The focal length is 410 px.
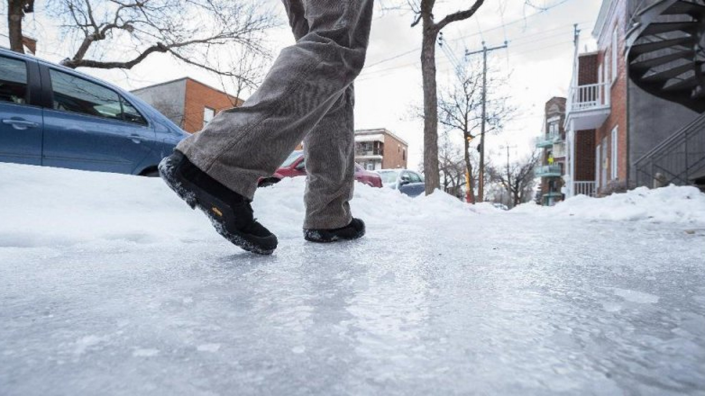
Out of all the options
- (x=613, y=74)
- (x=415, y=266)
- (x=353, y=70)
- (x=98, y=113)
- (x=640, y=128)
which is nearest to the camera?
(x=415, y=266)

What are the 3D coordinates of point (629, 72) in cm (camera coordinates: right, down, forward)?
(536, -243, 790)

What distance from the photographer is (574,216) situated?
4.81m

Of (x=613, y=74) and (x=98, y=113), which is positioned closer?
(x=98, y=113)

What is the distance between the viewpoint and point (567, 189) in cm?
1931

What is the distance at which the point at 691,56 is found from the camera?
7.38 meters

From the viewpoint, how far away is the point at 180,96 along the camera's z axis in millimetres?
25969

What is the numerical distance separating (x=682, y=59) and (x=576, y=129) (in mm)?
8281

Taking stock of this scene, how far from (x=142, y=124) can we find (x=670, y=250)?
419 cm

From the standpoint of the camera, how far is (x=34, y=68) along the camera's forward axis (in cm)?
352

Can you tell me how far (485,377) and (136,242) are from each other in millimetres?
1570

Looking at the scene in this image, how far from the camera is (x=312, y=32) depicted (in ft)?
4.15

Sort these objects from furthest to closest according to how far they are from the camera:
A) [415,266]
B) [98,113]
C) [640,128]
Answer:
[640,128], [98,113], [415,266]

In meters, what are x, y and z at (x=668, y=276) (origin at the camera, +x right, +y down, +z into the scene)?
(0.78, 0.19, 1.00)

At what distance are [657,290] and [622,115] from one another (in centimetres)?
1364

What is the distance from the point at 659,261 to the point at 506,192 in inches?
2887

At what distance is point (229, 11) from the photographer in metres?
11.3

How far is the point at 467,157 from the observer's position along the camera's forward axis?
2123 cm

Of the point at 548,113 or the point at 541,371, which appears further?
the point at 548,113

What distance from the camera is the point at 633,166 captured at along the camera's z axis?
30.7 feet

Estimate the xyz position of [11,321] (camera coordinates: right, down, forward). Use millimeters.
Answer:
(-514, 185, 614)

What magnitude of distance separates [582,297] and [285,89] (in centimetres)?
90

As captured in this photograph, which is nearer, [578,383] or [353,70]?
[578,383]
